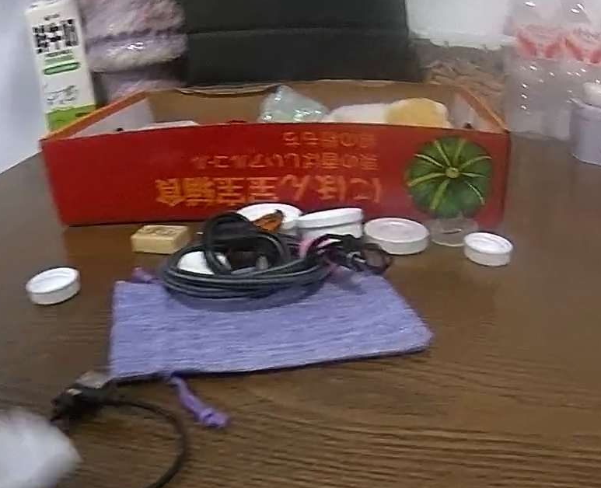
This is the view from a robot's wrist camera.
Measured in 3D, the distance from the spot at (x=379, y=483) to the spot at (x=488, y=269) is 19 centimeters.
Measured in 3D, the distance from the spot at (x=403, y=208) to the spot at (x=487, y=413) is 19 centimeters.
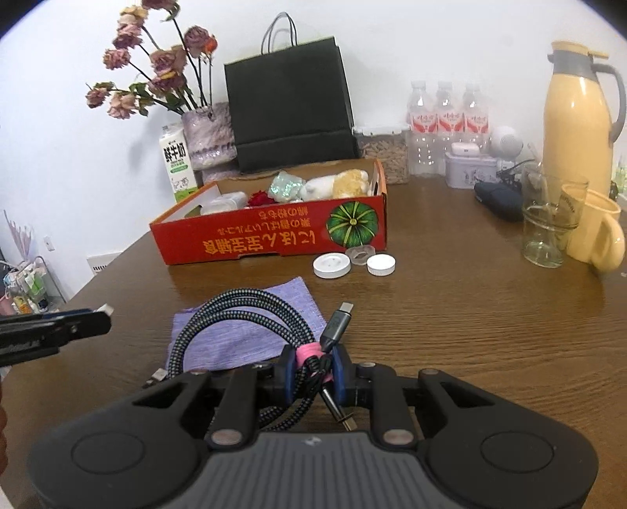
Measured in 3D, the distance from the spot at (x=363, y=138) to the spot at (x=115, y=278) is 54 centimeters.
Measured in 3D, the distance from the spot at (x=160, y=57) to the spot at (x=258, y=154) is 32 centimeters.
